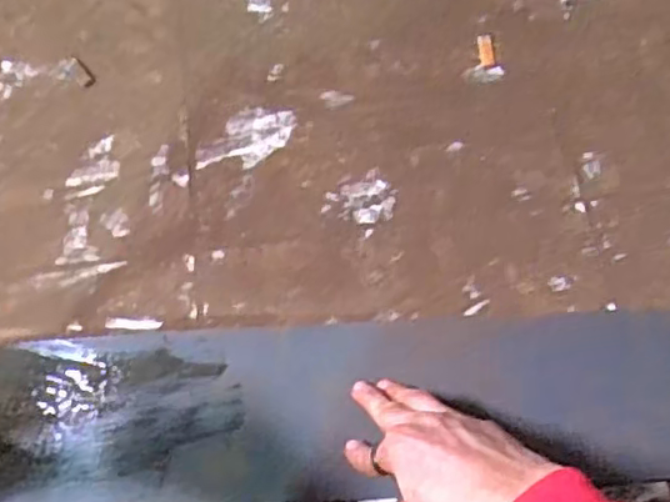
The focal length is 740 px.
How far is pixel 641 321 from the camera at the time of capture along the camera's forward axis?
0.519 metres

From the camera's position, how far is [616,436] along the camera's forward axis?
488 millimetres

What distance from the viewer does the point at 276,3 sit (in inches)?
26.13

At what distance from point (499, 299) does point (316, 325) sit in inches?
5.26

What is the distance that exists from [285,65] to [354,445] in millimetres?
326

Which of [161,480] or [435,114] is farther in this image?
[435,114]

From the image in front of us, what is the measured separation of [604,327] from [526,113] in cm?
19.1

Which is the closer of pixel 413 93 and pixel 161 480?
pixel 161 480

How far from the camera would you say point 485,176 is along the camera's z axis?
579 millimetres

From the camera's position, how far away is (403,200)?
1.893 ft

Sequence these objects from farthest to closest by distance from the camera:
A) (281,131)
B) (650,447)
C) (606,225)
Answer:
(281,131) > (606,225) > (650,447)

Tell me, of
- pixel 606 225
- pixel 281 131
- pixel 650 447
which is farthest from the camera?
pixel 281 131

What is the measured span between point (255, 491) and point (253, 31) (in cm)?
38.5

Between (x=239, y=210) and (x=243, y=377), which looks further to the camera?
(x=239, y=210)

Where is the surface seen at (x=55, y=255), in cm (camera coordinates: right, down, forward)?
(-21.0, 0.3, 57.2)

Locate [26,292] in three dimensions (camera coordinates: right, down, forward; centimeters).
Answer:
(-22.9, 3.1, 56.7)

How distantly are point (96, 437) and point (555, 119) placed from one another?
1.386 ft

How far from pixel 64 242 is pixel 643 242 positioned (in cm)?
43.7

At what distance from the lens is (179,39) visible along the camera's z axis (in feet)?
2.145

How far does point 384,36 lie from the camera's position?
2.089 feet

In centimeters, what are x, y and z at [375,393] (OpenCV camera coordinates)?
(2.7, 9.5, 49.1)

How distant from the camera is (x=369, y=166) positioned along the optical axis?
0.592 metres

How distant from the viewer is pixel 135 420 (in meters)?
0.508
